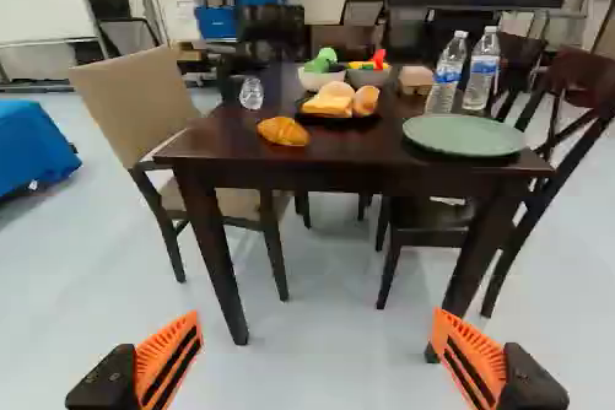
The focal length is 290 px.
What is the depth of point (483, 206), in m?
0.63
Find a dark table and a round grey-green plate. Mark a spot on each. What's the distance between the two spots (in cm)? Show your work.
Dark table: at (341, 161), depth: about 57.5 cm
Round grey-green plate: at (467, 136), depth: about 64.5 cm
Offset in the image plane: about 29.4 cm
Depth offset = 64.5 - 57.5 = 7.0 cm
Straight-line distance = sqrt(offset in the image plane^2 + depth offset^2) = sqrt(29.4^2 + 7.0^2) = 30.2 cm
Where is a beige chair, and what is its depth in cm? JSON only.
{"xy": [135, 102], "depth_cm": 93.0}
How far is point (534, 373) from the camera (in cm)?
11.6
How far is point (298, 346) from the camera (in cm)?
107.6
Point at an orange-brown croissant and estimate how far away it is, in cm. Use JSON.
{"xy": [282, 130], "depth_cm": 62.0}
